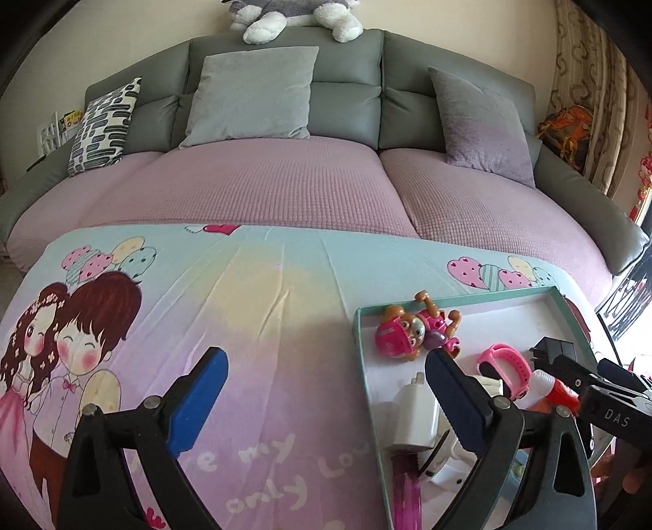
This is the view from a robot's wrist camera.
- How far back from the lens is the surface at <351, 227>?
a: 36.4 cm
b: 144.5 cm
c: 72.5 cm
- a
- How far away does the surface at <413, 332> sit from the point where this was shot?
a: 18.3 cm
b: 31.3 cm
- a
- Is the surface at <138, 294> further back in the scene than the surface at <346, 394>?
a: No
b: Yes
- b
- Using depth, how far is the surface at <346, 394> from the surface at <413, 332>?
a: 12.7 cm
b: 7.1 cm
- b
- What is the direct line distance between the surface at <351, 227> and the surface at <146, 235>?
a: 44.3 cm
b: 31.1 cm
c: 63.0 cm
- b
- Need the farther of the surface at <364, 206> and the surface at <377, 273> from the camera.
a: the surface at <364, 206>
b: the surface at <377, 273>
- a
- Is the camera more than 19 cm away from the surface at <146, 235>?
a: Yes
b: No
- a
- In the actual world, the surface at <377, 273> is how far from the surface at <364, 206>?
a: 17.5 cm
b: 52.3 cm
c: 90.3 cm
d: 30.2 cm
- a
